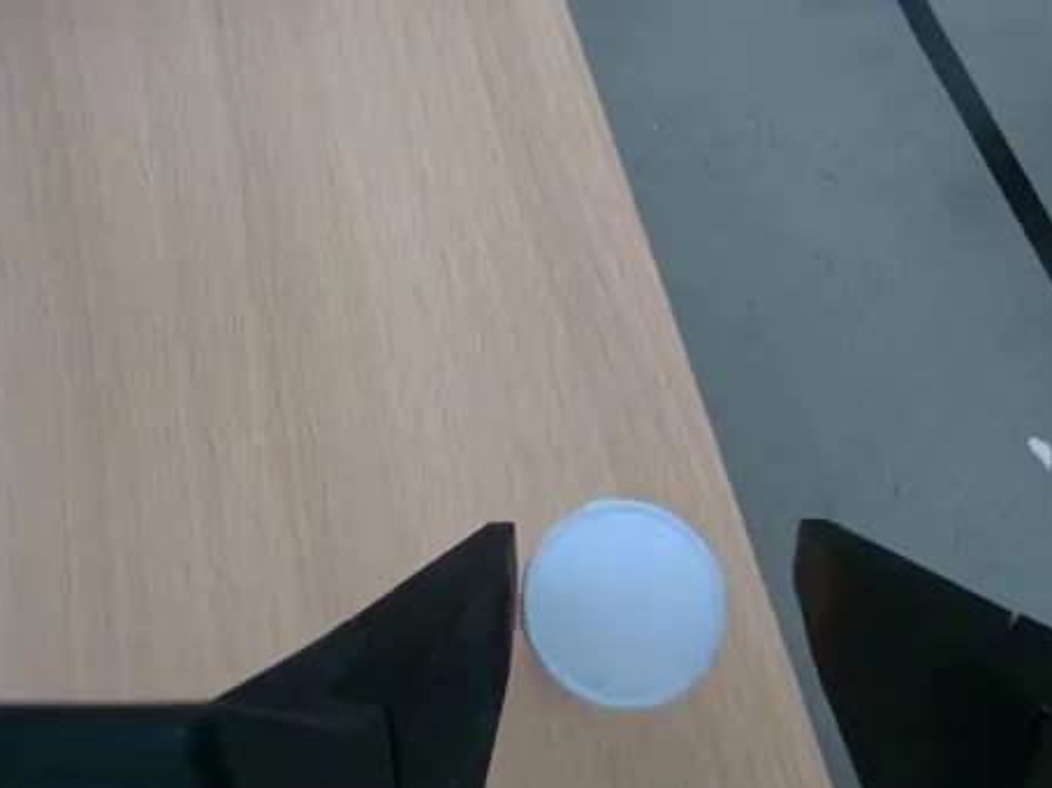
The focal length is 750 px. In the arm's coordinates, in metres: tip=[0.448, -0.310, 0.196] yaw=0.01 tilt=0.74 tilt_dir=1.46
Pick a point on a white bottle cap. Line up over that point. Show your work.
White bottle cap: at (626, 601)
Where the gripper would land: (655, 549)
Offset right in the picture ≈ -0.005 m
Offset up in the picture ≈ -0.008 m
Picture right, in the arm's axes = (cos(yaw), sin(yaw)) = (cos(0.01), sin(0.01)) = (1.000, 0.010)
Picture up, in the arm's axes = (-sin(yaw), cos(yaw)) = (-0.010, 1.000)
Move = offset right * picture right + offset up * picture up = -0.005 * (1.000, 0.010) + (-0.008) * (-0.010, 1.000) = (-0.005, -0.008) m
New position = tip + move = (0.448, -0.310) + (-0.005, -0.008) = (0.443, -0.318) m
Length of the move = sqrt((-0.005)^2 + (-0.008)^2) = 0.009 m
Lined up before moving (within 0.02 m)? 0.009 < 0.02, so yes
